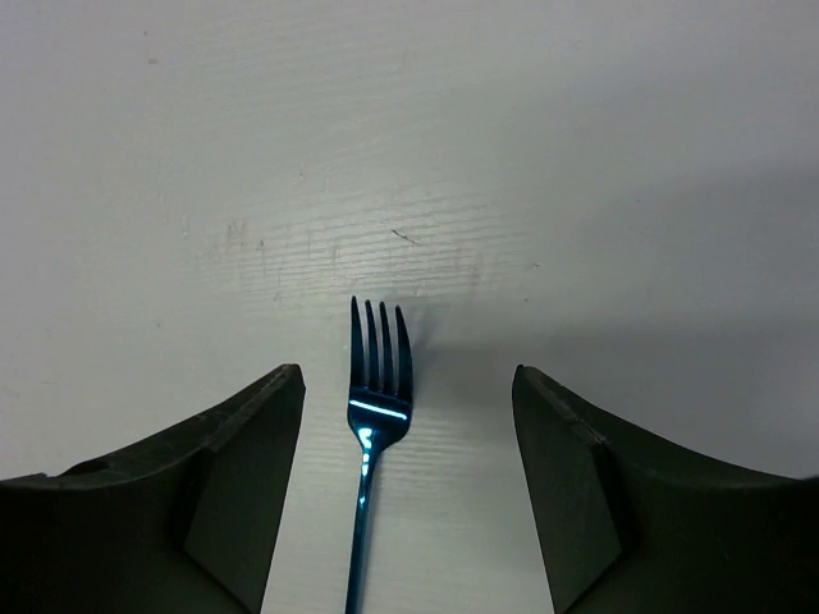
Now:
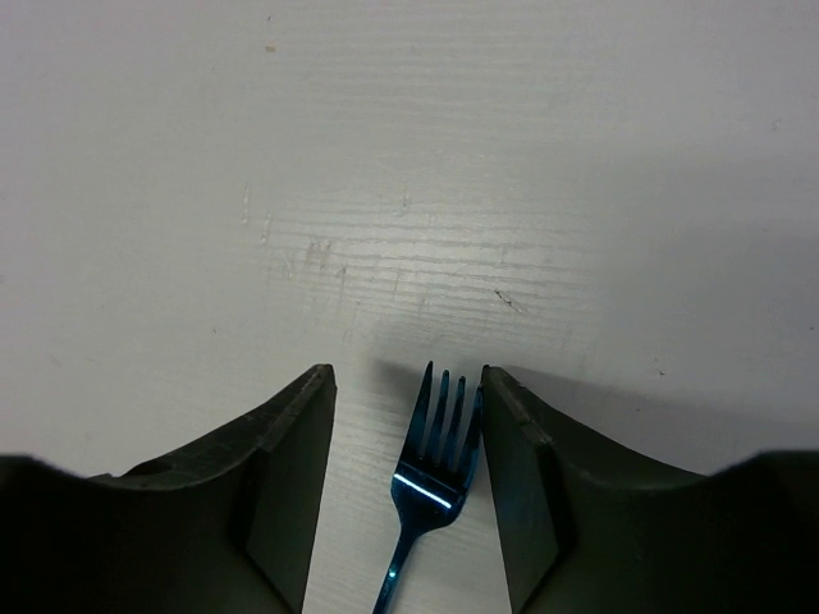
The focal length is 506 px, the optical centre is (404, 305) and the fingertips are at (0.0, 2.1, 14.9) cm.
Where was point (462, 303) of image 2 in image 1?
[367, 247]
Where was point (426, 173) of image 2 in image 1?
[314, 143]
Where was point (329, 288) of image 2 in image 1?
[252, 262]
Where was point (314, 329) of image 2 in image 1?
[246, 300]
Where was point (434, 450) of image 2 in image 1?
[376, 372]
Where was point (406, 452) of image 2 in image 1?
[354, 379]
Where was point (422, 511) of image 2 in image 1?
[379, 427]
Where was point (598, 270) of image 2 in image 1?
[471, 193]
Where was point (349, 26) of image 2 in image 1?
[220, 28]
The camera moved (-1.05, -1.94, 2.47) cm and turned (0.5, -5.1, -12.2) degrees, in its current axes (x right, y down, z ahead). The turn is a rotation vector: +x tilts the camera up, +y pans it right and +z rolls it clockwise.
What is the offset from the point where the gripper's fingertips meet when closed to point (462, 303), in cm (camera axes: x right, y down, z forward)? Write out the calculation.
Match in image 1: (367, 247)
Lens distortion: small
With the camera's turn undone = (367, 247) rotated by (-0.5, 5.1, 12.2) degrees = (424, 250)
Shift in y = 250 - 303 = -53 px
Pixels from centre = 250 - 305 = -55 px
Depth = (focal length × move down - pixels from centre × move ahead) / shift = (506 × (-1.94) - (-55) × 2.47) / (-53) = (-981.64 - (-135.85)) / (-53) = -845.79 / (-53) = 16.0 cm
Right of the camera = (x - centre x) × depth / focal length = (462 - 404) × 16.0 / 506 = 1.8 cm
Down from the camera = (y - centre y) × depth / focal length = (303 - 305) × 16.0 / 506 = -0.1 cm
From the fingertips = (right, down, depth) - fingertips = (1.8, -0.1, 16.0) - (0.0, 2.1, 14.9) = (1.8, -2.2, 1.1) cm
If I closed now, would that point be between the fingertips? no
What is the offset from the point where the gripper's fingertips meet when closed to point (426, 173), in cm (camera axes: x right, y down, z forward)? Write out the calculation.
Match in image 1: (314, 143)
Lens distortion: small
With the camera's turn undone = (314, 143) rotated by (-0.5, 5.1, 12.2) degrees = (395, 139)
Shift in y = 139 - 173 = -34 px
Pixels from centre = 139 - 305 = -166 px
Depth = (focal length × move down - pixels from centre × move ahead) / shift = (506 × (-1.94) - (-166) × 2.47) / (-34) = (-981.64 - (-410.02)) / (-34) = -571.62 / (-34) = 16.8 cm
Right of the camera = (x - centre x) × depth / focal length = (426 - 404) × 16.8 / 506 = 0.7 cm
Down from the camera = (y - centre y) × depth / focal length = (173 - 305) × 16.8 / 506 = -4.4 cm
From the fingertips = (right, down, depth) - fingertips = (0.7, -4.4, 16.8) - (0.0, 2.1, 14.9) = (0.7, -6.5, 1.9) cm
If I closed now, would that point be between the fingertips? no
